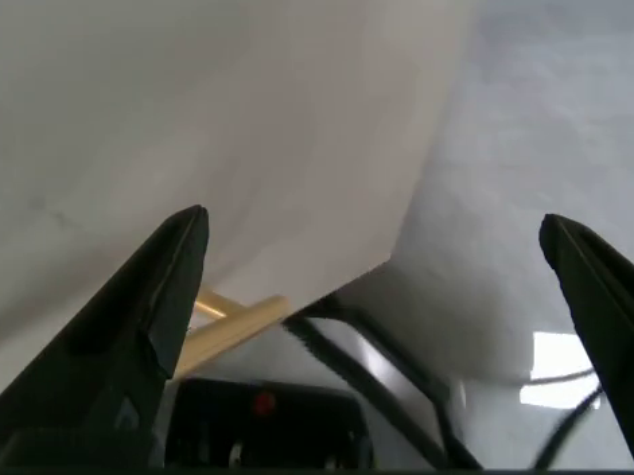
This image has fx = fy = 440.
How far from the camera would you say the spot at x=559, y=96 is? around 63.2 cm
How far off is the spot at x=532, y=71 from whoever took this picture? around 64.6 cm
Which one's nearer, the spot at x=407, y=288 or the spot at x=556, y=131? the spot at x=556, y=131
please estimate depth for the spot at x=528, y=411 around 67.1 cm
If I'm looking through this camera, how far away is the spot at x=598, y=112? around 61.3 cm
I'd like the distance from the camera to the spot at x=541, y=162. around 64.4 cm
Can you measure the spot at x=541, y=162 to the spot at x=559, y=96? around 10.1 cm
